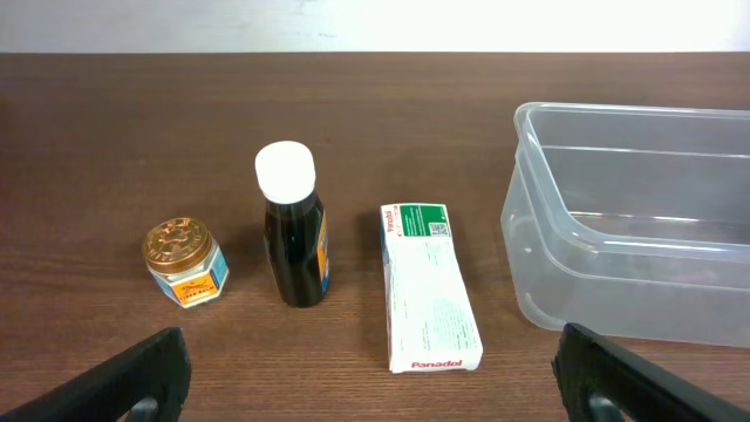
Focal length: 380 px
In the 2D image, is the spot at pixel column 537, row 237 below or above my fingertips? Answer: Above.
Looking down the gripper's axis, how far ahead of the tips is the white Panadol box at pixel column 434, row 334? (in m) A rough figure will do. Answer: 0.10 metres.
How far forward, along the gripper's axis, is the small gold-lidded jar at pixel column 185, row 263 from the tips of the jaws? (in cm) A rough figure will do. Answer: 12 centimetres.
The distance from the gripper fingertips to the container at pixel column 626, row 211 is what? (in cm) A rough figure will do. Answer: 31 centimetres.
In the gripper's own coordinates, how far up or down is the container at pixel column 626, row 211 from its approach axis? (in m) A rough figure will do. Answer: Down: 0.07 metres.
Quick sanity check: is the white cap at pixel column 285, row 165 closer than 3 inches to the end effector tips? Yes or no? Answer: No.
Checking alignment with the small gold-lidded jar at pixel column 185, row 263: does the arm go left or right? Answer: Left.
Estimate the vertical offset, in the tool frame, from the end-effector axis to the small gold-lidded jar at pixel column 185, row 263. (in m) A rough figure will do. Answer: Down: 0.06 metres.
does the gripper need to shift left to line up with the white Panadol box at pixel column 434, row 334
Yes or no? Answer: No.
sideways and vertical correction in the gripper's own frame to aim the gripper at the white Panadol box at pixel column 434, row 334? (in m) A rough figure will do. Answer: Right: 0.03 metres, down: 0.09 metres.
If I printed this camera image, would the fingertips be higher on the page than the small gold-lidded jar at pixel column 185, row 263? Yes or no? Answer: No.
